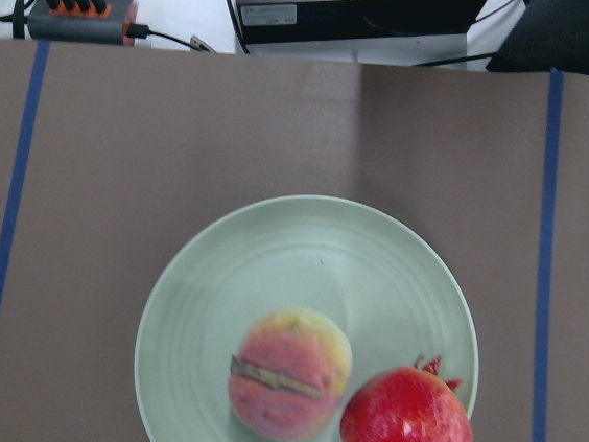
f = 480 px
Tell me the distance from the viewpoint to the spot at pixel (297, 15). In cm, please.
From the lens, the spot at pixel (297, 15) is about 45.5 cm away.
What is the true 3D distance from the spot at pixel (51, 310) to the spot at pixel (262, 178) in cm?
The vector from the spot at pixel (51, 310) to the spot at pixel (262, 178) has a length of 18.3 cm.
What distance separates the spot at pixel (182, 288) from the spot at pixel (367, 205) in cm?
The distance from the spot at pixel (182, 288) to the spot at pixel (367, 205) is 14.8 cm.
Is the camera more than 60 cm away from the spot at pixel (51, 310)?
no
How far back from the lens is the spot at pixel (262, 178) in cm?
From where the picture was taken, the spot at pixel (262, 178) is about 36.9 cm away.
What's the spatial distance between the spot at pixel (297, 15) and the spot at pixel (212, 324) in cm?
The distance separating the spot at pixel (297, 15) and the spot at pixel (212, 324) is roughly 29.5 cm.
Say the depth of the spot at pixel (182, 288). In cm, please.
The picture puts the spot at pixel (182, 288) at a depth of 33.6 cm.
